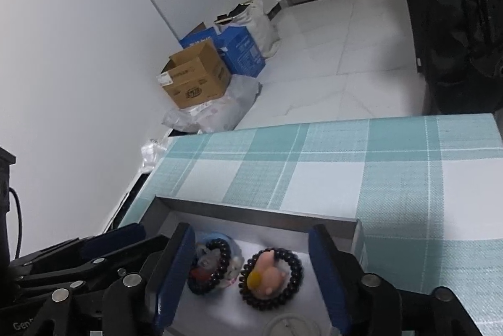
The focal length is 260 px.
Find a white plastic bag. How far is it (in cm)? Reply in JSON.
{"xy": [218, 115], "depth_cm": 107.1}
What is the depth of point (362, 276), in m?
0.075
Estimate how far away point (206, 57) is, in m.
1.046
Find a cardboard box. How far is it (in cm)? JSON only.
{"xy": [194, 77], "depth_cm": 105.7}
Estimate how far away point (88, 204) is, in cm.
91.5
